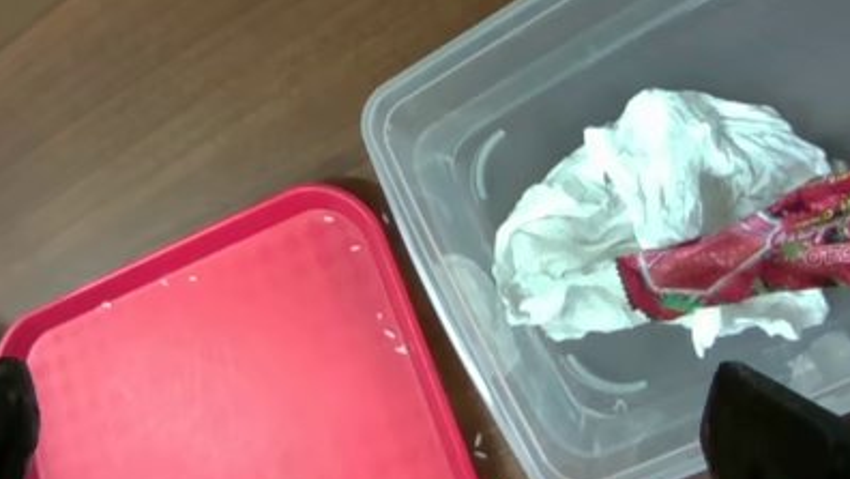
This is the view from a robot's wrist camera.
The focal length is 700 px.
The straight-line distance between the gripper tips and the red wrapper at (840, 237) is 28.2 centimetres.
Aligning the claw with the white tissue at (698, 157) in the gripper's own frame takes 15.0 centimetres to the right and 7.0 centimetres down.
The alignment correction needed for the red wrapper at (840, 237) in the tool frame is 19.9 centimetres to the right and 8.9 centimetres down.
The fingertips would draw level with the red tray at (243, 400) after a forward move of 23.8 centimetres.
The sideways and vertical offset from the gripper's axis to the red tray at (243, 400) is 7.6 centimetres to the left and 24.2 centimetres down.
